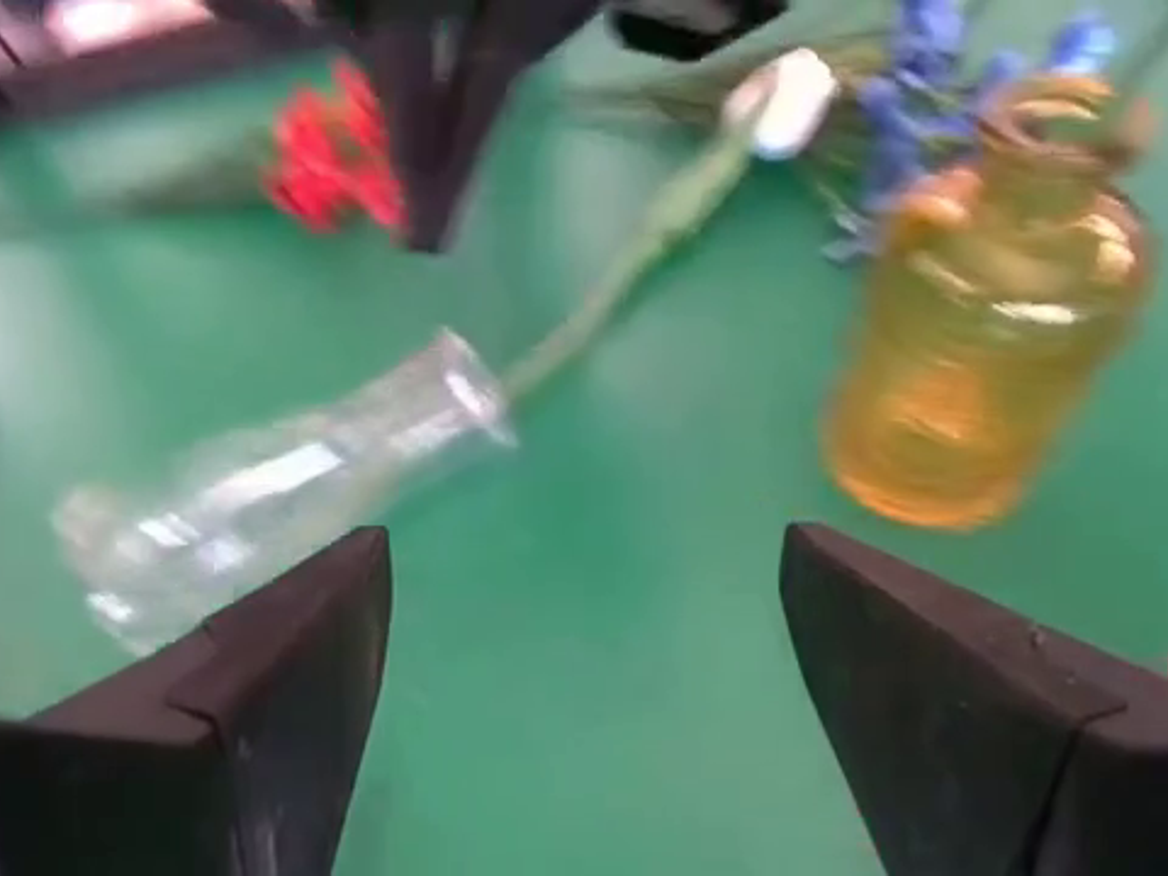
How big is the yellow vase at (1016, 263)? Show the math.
True size ≈ 12.3 cm
Edges: (861, 499), (1104, 131)
Size in the image = √((1104 - 861)² + (499 - 131)²) = 441 px
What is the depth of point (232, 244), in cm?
41.0
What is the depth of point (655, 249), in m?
0.35
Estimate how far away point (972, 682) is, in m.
0.07
